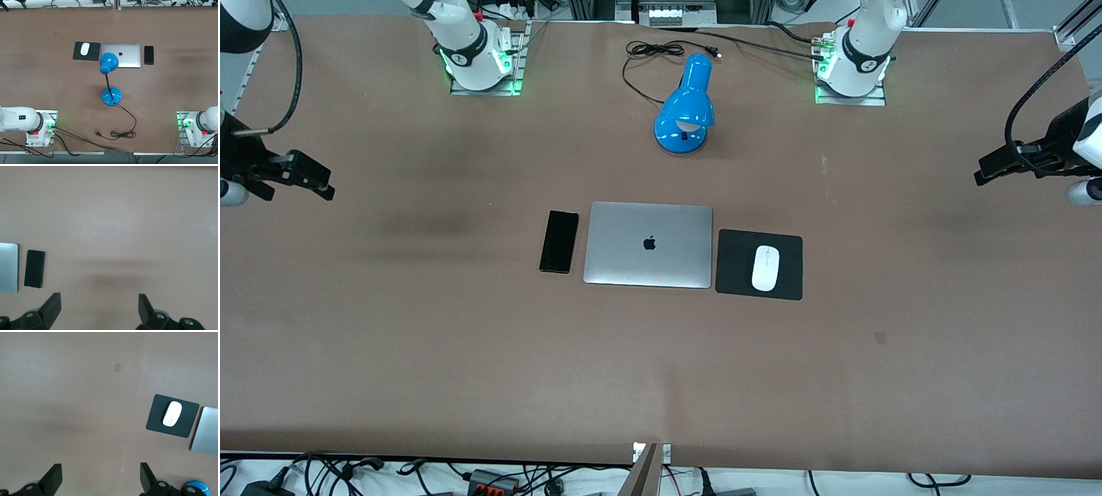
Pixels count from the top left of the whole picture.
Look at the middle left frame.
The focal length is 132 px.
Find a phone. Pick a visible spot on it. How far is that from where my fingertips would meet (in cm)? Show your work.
Where the fingertips would meet: at (101, 296), depth ~ 16.4 cm
Phone: at (34, 268), depth ~ 55.1 cm
Forward = object depth - fingertip depth = 55.1 - 16.4 = 38.7 cm
Right of the fingertips ~ -30.6 cm
Down from the fingertips ~ 2.5 cm
Distance = sqrt(forward**2 + right**2 + down**2) = sqrt(38.7**2 + (-30.6)**2 + 2.5**2) = 49.4 cm
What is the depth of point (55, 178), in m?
0.534
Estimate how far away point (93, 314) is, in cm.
57.6
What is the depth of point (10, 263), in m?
0.550
